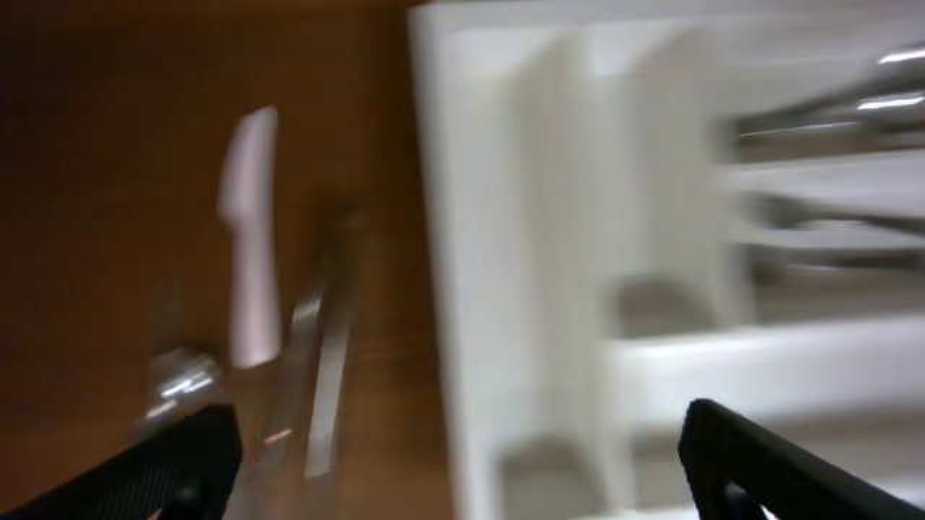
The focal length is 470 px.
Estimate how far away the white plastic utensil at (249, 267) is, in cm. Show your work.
Real size ≈ 17.5 cm
Opposite edges: (246, 116), (251, 366)
Size in pixels = sqrt((251 - 246)^2 + (366 - 116)^2) = 250 px
Depth = focal length * real size / size in pixels = 470 * 17.5 / 250 = 32.9 cm
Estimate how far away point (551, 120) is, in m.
0.335
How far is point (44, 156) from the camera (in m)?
0.320
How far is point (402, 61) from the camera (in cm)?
34.0
